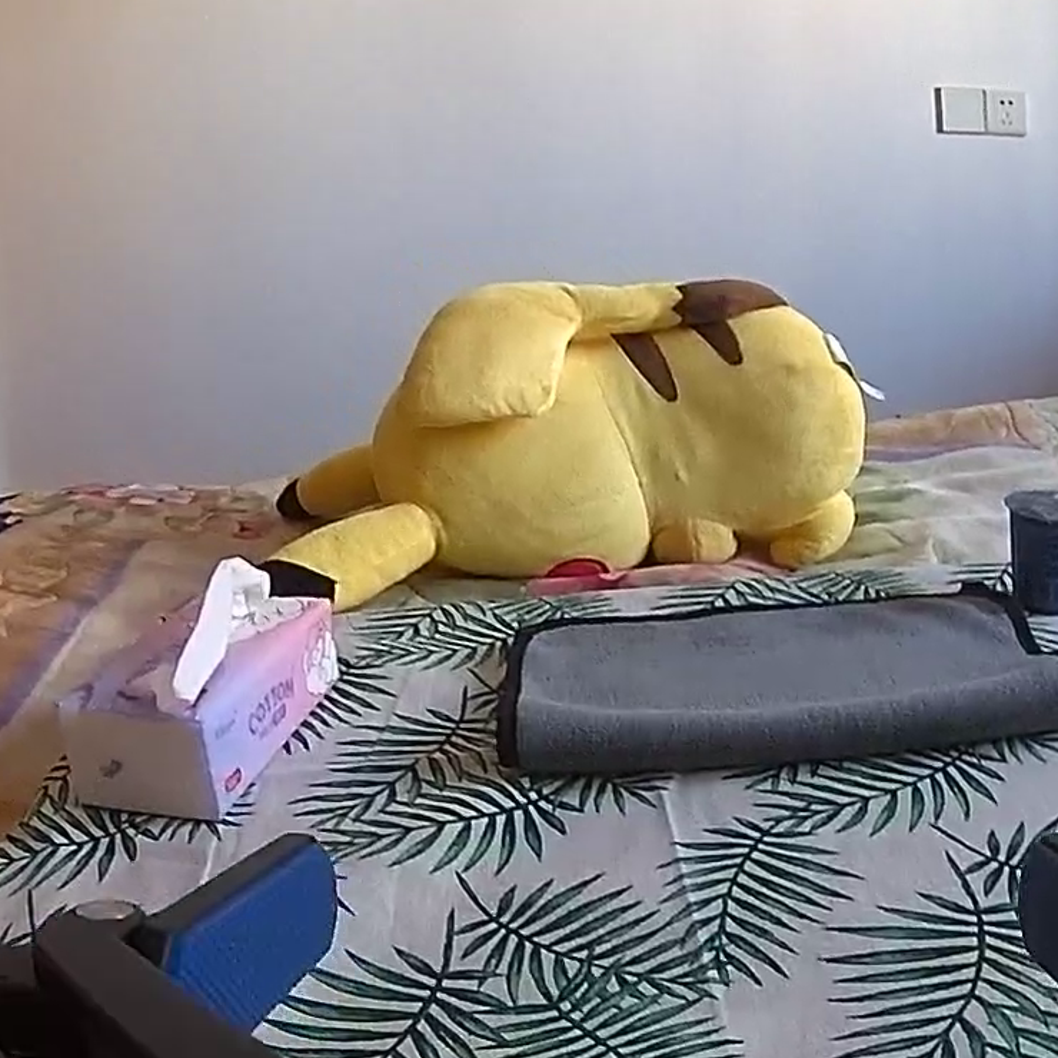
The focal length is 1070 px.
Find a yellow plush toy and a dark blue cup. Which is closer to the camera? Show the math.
Yellow plush toy: pixel (551, 423), depth ≈ 75.3 cm
Dark blue cup: pixel (1051, 526), depth ≈ 61.9 cm
Depths: 61.9 < 75.3
Closer: dark blue cup
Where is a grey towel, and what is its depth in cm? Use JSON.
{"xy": [749, 688], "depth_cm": 52.9}
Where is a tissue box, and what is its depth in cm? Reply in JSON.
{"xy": [146, 758], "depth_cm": 43.5}
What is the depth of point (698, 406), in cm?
78.6
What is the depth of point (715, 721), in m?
0.487
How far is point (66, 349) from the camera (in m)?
1.640
